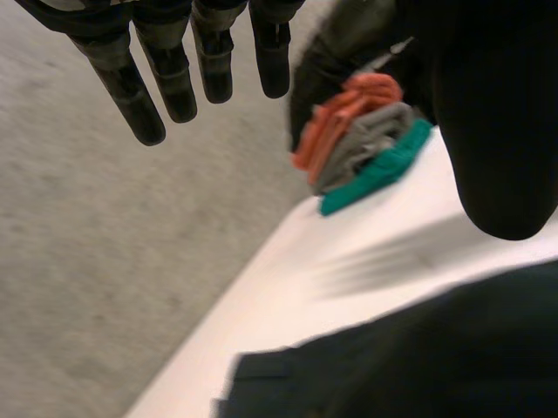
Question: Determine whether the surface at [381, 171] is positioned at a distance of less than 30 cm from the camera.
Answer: No.

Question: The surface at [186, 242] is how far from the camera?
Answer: 74.5 cm.

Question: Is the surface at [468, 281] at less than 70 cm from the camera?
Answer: Yes.

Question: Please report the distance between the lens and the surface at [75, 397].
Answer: 54.1 cm.

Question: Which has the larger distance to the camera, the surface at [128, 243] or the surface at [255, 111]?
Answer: The surface at [255, 111].

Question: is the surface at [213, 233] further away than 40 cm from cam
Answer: Yes.

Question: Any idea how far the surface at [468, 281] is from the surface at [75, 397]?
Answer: 59.8 cm.

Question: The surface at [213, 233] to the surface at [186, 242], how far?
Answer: 7.1 cm.

